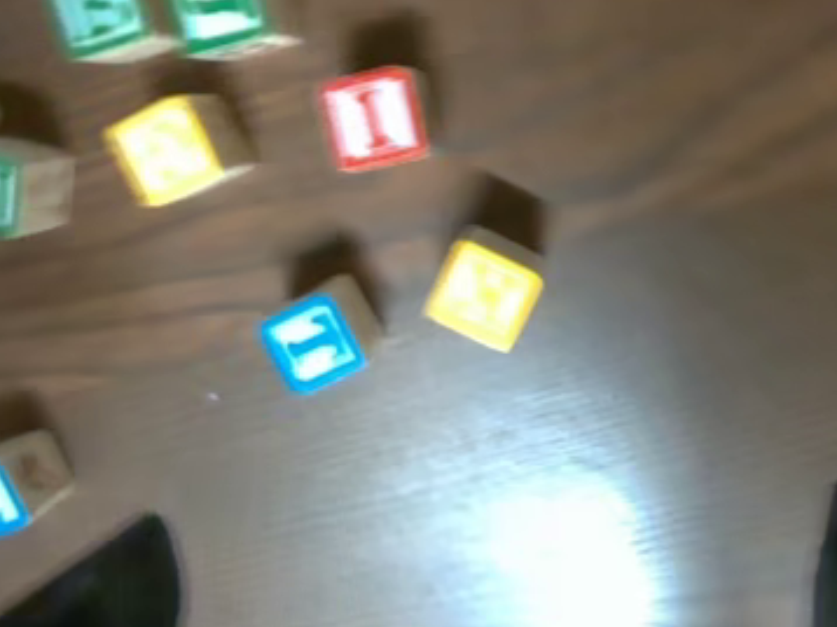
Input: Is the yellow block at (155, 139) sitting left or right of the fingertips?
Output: Left
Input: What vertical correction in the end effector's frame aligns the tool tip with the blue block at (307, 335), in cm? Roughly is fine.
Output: 6 centimetres down
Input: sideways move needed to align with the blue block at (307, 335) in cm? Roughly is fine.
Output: 6 centimetres left
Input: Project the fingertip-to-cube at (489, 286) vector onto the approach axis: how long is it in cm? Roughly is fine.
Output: 17 centimetres
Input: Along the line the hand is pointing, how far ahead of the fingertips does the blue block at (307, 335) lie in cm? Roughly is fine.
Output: 17 centimetres
